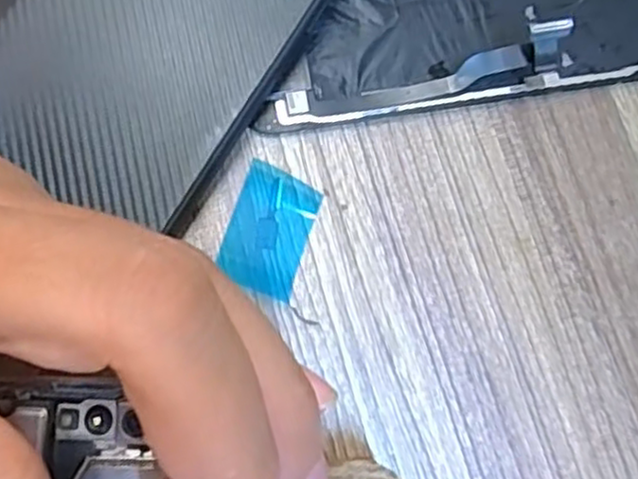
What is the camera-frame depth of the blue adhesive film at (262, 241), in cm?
19.9
